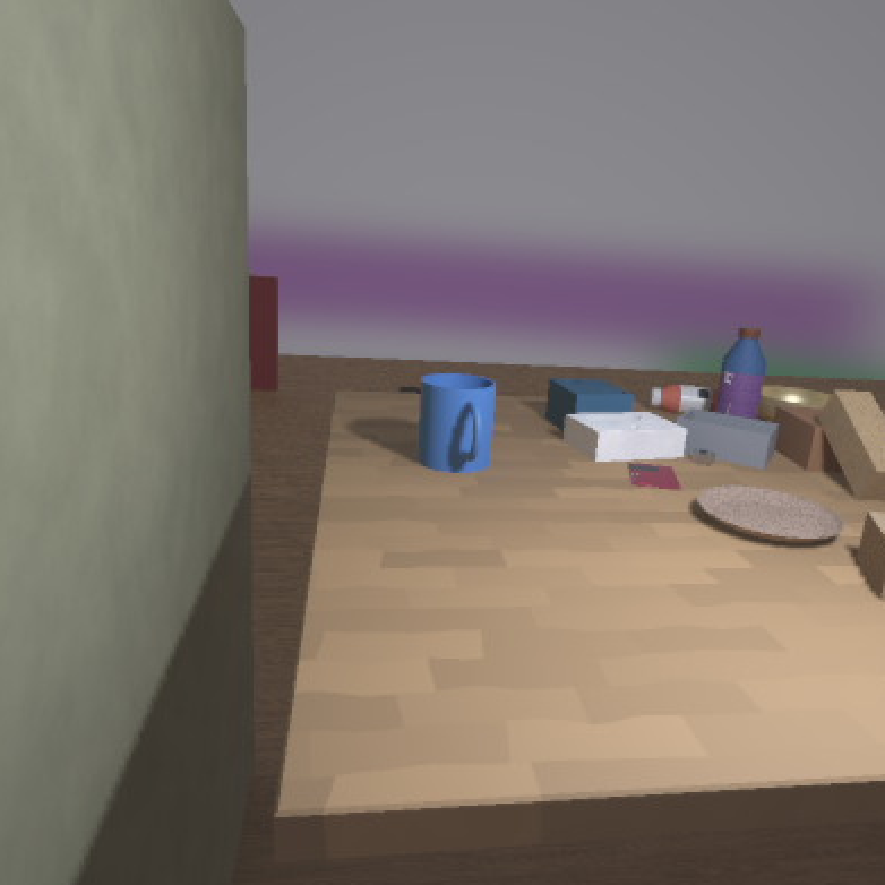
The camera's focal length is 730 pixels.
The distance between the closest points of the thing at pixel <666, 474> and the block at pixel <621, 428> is 0.9cm.
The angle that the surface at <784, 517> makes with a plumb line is 88°.
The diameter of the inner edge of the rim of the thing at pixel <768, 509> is 13.6cm.
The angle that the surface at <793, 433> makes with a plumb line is 1°.
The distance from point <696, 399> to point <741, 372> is 12.2cm.
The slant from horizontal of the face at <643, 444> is 90°.
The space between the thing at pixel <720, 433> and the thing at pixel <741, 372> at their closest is 6.3cm.
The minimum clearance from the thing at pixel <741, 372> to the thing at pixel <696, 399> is 3.8cm.
